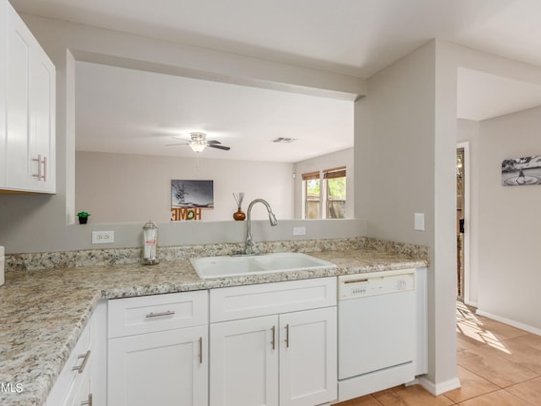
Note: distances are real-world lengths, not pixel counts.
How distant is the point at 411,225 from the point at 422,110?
806 millimetres

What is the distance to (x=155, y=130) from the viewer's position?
13.8 ft

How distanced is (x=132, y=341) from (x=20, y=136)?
101 centimetres

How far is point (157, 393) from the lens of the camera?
53.1 inches

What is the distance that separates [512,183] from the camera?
3.02 m

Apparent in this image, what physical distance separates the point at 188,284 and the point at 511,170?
335 cm

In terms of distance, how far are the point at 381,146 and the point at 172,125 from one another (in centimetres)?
275

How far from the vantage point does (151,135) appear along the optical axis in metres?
4.47

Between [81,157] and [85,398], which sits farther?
[81,157]

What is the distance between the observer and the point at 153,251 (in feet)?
5.91

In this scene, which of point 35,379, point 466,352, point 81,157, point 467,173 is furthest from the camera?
point 81,157

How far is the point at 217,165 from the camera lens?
681 cm

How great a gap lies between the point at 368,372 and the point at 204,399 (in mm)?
1024

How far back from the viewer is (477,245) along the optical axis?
3.39 meters

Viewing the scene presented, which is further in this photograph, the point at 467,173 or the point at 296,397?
the point at 467,173

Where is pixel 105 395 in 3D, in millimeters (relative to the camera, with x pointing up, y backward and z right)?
(-854, -1270, -737)

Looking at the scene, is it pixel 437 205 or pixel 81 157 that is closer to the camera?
pixel 437 205

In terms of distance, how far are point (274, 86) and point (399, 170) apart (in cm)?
116

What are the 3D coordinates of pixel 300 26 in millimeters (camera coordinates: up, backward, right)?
(1090, -1800, 185)

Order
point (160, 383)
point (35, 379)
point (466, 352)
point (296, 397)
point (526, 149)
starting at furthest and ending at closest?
point (526, 149) > point (466, 352) > point (296, 397) > point (160, 383) > point (35, 379)

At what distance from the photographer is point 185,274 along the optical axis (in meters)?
1.57

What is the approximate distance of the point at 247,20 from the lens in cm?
173

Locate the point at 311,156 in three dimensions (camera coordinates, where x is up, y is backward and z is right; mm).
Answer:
(1054, -6611, 913)
